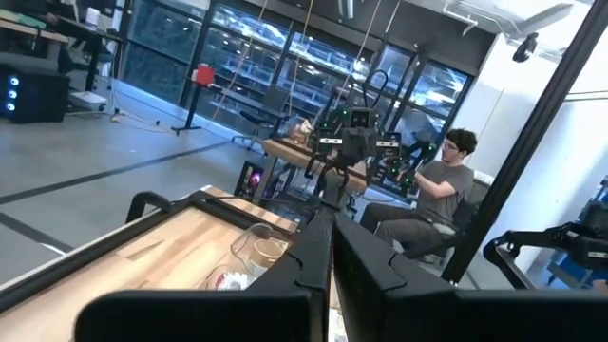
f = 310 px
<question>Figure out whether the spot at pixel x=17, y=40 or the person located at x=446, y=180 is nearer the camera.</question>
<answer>the person located at x=446, y=180</answer>
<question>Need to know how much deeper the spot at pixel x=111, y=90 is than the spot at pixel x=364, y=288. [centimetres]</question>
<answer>~473 centimetres</answer>
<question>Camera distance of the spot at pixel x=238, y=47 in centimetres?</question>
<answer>~466 centimetres</answer>
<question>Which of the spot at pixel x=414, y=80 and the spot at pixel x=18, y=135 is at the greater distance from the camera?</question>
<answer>the spot at pixel x=414, y=80</answer>
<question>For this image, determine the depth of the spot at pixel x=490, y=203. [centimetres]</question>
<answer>~74 centimetres</answer>
